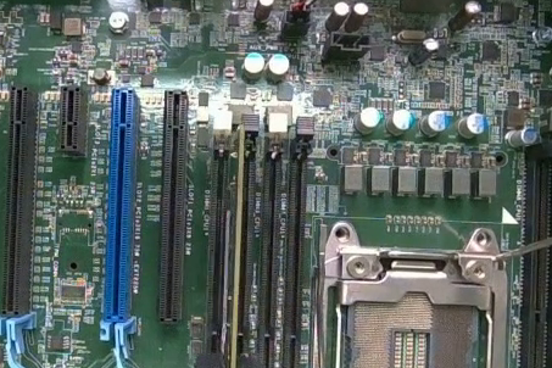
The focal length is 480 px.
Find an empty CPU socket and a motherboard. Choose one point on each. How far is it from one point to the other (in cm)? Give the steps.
Empty CPU socket: pixel (417, 338), depth ≈ 18.8 cm
Motherboard: pixel (87, 328), depth ≈ 19.3 cm
Difference across the image ≈ 13.1 cm
Depth difference = 19.3 − 18.8 = 0.5 cm
Straight-line distance = √(difference across the image² + depth difference²) = √(13.1² + 0.5²) = 13.1 cm
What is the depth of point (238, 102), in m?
0.193
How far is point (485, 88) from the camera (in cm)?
19.1
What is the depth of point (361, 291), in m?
0.185
